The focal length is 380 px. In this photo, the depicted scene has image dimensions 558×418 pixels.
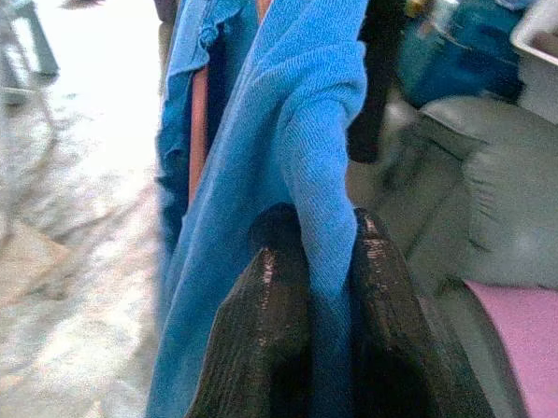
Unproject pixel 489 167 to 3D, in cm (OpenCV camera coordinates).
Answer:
(33.4, -6.6, 59.3)

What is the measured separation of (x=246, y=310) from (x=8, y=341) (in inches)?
38.58

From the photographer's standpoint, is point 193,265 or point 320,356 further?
point 193,265

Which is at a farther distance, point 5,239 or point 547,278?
point 5,239

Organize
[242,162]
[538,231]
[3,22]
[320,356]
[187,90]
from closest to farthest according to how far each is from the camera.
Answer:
[320,356], [242,162], [187,90], [538,231], [3,22]

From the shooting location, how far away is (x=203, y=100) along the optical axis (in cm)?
16.3

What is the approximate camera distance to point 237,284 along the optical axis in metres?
0.067

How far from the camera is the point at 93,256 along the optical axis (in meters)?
0.986

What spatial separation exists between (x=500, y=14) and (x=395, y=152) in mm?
356

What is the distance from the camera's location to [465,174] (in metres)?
0.639

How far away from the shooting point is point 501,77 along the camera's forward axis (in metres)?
0.847

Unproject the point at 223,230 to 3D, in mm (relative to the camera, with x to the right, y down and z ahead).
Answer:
(-15, 6, 102)

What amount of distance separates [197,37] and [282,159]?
10.7cm

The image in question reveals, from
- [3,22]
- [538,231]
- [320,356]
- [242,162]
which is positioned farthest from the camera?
[3,22]

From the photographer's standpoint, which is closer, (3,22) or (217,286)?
(217,286)

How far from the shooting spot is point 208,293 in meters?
0.108

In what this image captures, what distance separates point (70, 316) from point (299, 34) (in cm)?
96.1

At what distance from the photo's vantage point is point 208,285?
0.107 metres

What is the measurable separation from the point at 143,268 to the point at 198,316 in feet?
3.099

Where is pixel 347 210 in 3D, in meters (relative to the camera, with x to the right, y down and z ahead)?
(0.013, 0.000, 0.072)

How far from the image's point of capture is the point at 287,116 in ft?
0.270

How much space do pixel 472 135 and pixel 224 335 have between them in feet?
2.412

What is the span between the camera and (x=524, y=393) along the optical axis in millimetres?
483
